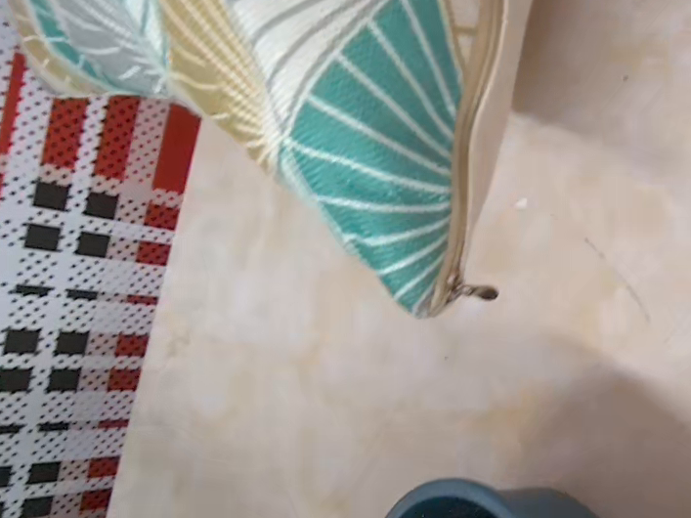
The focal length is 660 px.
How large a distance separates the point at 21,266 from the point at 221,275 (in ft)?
0.54

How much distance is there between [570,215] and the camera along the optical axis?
279mm

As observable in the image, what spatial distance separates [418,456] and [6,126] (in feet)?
1.24

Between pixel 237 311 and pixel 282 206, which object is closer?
pixel 282 206

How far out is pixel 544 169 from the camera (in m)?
0.29

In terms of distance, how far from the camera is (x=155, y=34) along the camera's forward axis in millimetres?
273

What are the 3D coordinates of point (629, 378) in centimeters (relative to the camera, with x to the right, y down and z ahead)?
(11.5, 4.5, 24.6)

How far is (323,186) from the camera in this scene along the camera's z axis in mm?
220

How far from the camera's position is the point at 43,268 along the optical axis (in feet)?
1.93

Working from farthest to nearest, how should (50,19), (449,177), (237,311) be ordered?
(237,311) > (50,19) > (449,177)

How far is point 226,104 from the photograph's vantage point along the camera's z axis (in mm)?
253

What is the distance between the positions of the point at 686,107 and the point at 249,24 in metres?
0.16

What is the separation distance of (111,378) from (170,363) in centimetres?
11.8

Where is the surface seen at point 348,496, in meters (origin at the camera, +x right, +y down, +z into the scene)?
(0.004, 0.123, 0.372)

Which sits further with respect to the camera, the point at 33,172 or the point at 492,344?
the point at 33,172

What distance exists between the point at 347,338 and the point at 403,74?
20.8 centimetres

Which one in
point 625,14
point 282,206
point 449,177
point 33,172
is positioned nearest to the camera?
point 449,177

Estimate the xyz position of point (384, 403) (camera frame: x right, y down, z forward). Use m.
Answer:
(0.023, 0.072, 0.359)

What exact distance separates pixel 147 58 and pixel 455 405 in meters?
0.19

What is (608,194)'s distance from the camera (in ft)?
0.87

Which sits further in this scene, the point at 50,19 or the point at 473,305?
the point at 50,19

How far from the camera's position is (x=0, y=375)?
1.943 ft

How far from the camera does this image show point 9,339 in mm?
588
